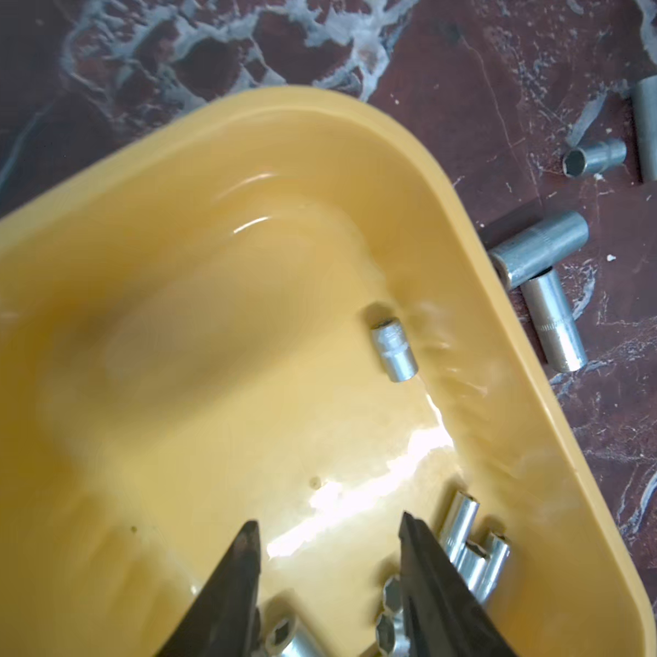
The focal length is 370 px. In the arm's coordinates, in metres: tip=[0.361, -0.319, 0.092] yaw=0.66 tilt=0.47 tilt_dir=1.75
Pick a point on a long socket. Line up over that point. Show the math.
Long socket: pixel (558, 236)
Going straight down, the gripper lands at: (296, 440)
Error right in the picture ≈ 0.118 m
Error up in the picture ≈ 0.085 m
Picture right, in the arm's axes = (cos(yaw), sin(yaw)) = (cos(0.66), sin(0.66)) = (0.790, 0.613)
Picture up, in the arm's axes = (-sin(yaw), cos(yaw)) = (-0.613, 0.790)
Move = error right * picture right + error up * picture up = 0.118 * (0.790, 0.613) + 0.085 * (-0.613, 0.790) = (0.041, 0.139) m
Goal = tip + move = (0.361, -0.319) + (0.041, 0.139) = (0.402, -0.180) m
Length of the move = sqrt(0.041^2 + 0.139^2) = 0.145 m
Lined up before moving (within 0.02 m)? 0.145 >= 0.02, so no
